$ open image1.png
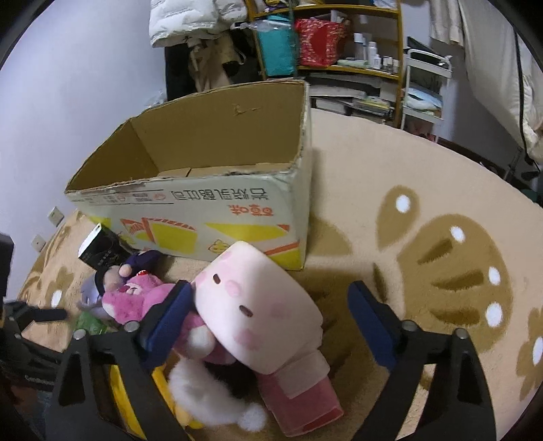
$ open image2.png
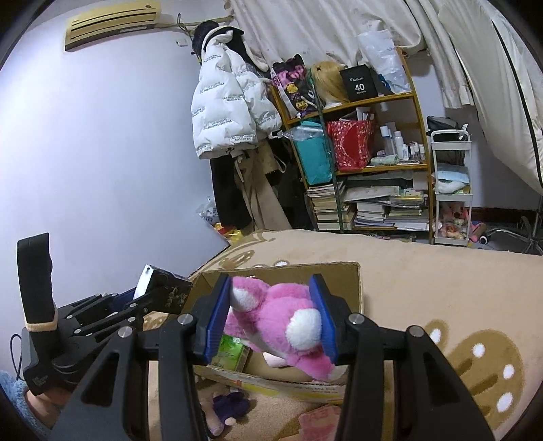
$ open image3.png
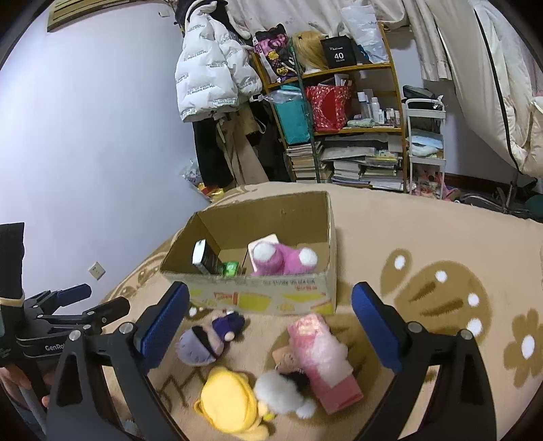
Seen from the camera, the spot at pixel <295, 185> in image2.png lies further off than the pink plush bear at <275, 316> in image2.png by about 114.9 centimetres.
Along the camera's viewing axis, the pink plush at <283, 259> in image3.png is 21.3 centimetres out.
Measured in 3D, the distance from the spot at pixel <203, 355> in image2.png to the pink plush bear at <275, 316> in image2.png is 4.8 centimetres.
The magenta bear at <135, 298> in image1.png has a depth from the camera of 11.7 centimetres.
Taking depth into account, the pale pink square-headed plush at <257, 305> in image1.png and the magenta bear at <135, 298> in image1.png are 8.9 centimetres apart.
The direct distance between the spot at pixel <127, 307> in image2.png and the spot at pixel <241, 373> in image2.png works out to 11.7 centimetres.
